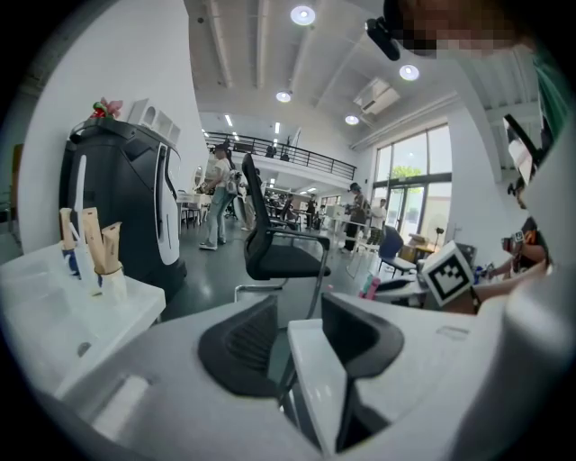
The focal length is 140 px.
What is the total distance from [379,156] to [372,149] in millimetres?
413

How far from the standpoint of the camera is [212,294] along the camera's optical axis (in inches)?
34.87

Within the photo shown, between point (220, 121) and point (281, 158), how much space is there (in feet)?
11.853

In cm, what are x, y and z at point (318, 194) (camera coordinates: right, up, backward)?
(126.4, 163.7, -653.4)

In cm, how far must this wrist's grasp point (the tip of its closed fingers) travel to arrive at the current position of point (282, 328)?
84.5

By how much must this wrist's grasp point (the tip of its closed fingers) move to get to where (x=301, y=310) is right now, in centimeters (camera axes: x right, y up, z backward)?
(5.8, -58.9, -85.1)

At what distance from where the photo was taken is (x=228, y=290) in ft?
3.254

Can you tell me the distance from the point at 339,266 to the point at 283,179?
199.04 inches

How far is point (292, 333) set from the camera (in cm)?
27.0

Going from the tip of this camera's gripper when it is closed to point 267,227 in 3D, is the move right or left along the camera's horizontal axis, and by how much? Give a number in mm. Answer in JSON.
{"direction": "left", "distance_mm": 119}

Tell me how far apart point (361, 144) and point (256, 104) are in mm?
4764

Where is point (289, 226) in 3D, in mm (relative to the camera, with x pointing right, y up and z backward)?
(-27, 13, -1147)

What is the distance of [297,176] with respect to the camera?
5.375 metres

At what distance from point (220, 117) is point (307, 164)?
181.65 inches

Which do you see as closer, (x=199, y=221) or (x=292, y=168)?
(x=199, y=221)

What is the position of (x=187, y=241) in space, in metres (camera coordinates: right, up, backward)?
(-1.568, -0.207, -1.728)

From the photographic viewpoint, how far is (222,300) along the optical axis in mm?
864

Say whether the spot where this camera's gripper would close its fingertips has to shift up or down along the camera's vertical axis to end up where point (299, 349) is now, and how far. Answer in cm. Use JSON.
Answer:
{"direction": "down", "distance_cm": 20.3}

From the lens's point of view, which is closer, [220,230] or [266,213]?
[266,213]

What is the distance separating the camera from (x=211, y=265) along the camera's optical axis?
1.309 metres

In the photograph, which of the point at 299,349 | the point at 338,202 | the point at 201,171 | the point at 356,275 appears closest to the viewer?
the point at 299,349

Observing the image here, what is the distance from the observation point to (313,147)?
5.375m

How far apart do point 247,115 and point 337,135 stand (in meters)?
3.997

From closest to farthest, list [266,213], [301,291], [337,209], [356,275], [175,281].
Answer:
[266,213] < [175,281] < [301,291] < [356,275] < [337,209]

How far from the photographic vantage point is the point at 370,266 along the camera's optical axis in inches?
86.47

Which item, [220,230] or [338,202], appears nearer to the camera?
[220,230]

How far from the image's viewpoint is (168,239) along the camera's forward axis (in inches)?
27.32
